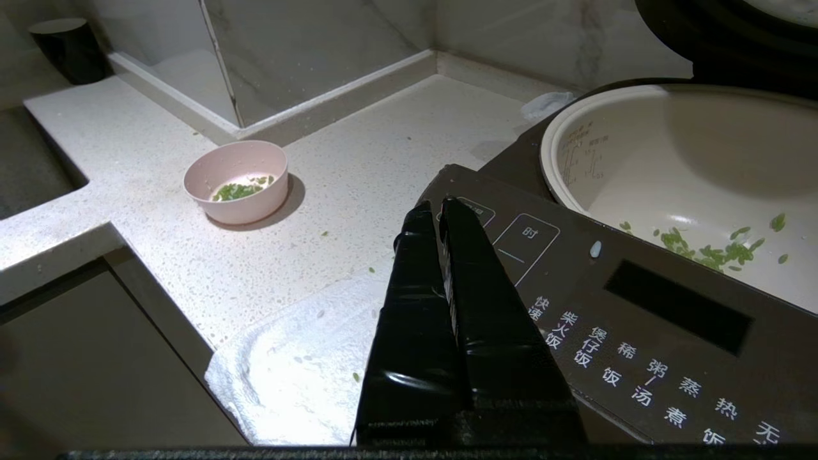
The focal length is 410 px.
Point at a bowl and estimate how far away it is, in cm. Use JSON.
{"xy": [245, 160], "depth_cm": 52.3}
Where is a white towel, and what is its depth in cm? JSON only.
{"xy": [279, 377], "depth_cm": 32.9}
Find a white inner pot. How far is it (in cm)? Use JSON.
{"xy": [688, 157], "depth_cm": 34.4}
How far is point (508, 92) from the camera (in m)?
0.69
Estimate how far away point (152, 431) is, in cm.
69.6
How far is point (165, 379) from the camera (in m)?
0.67
